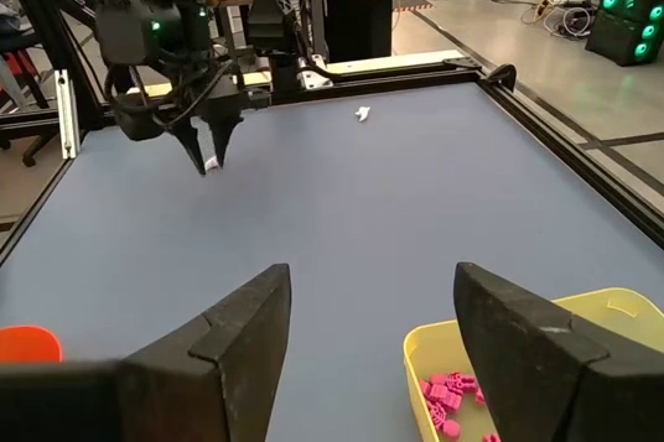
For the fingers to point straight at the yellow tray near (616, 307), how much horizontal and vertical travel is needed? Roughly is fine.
right by 205 mm, down by 118 mm
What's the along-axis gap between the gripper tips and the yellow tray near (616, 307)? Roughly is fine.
~168 mm
